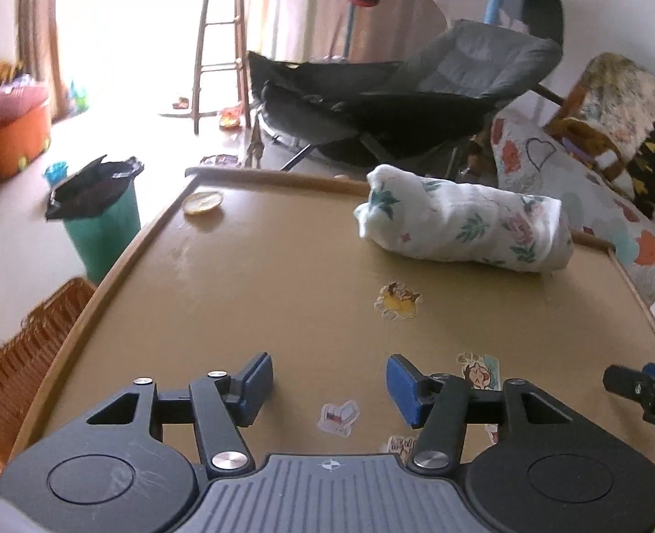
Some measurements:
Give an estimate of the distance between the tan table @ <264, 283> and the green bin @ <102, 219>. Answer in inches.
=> 26.1
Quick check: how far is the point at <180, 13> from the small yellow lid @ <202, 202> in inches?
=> 99.6
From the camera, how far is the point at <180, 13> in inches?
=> 70.8
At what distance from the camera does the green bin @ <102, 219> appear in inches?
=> 26.0
